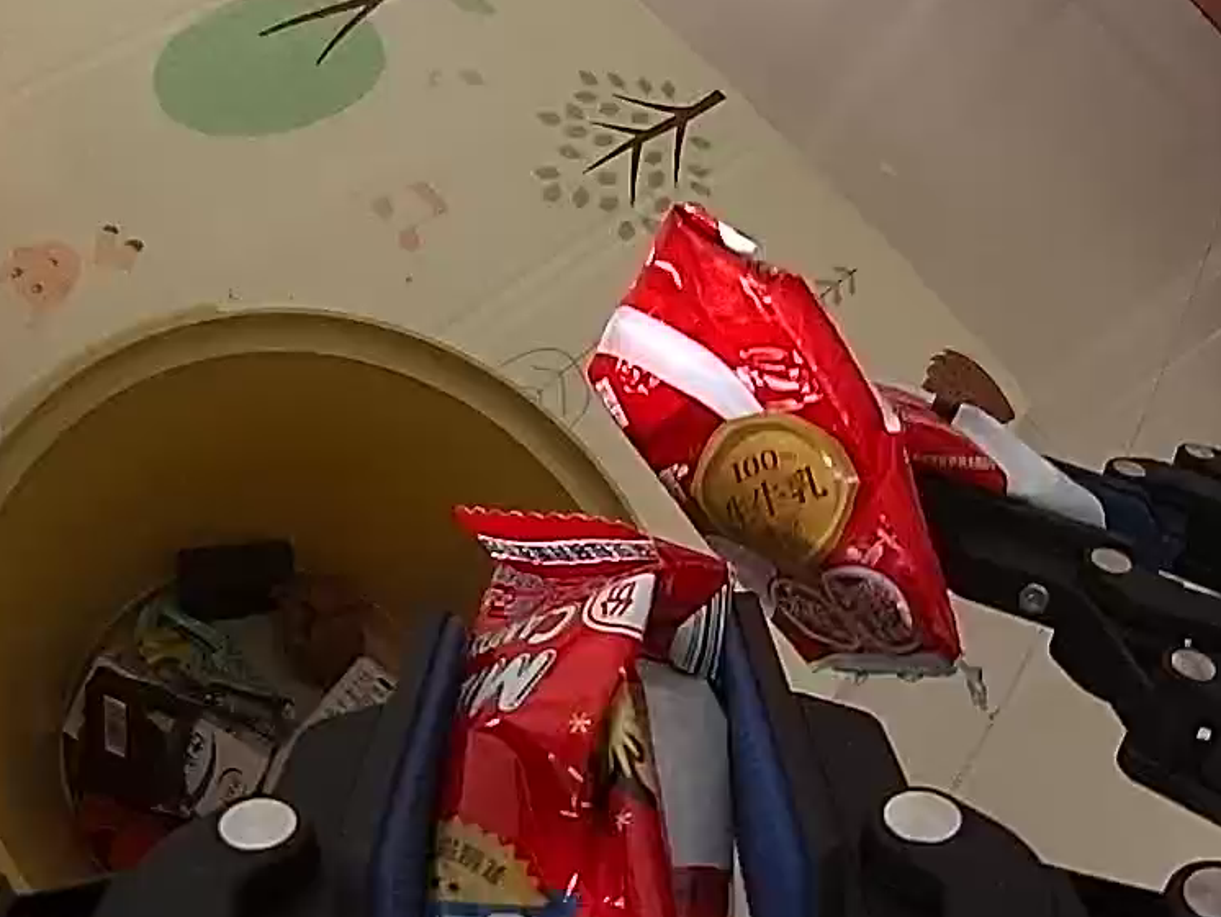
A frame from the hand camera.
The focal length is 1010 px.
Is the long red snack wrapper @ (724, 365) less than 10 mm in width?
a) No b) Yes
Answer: a
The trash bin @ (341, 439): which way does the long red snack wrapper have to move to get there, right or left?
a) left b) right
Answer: a
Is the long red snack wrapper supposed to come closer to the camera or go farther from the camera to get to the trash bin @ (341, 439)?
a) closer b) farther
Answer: b
